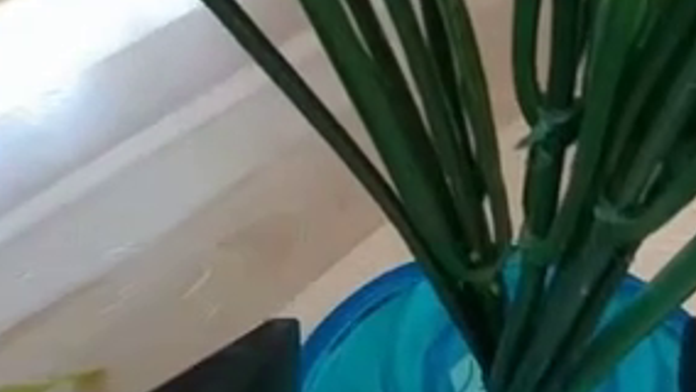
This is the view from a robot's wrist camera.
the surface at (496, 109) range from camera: 27.0 cm
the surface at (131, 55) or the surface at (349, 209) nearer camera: the surface at (349, 209)
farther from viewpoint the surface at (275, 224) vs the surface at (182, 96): the surface at (182, 96)
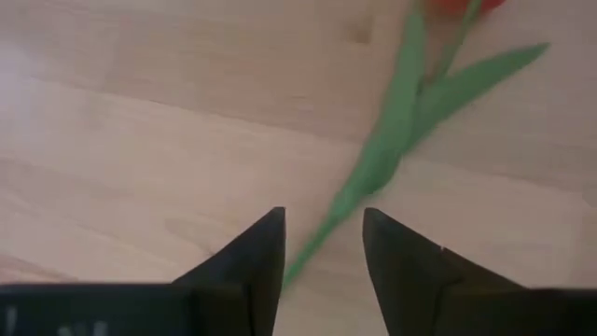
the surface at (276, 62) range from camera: 13.9 cm
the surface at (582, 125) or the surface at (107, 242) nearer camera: the surface at (582, 125)
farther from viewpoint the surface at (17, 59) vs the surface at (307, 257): the surface at (17, 59)
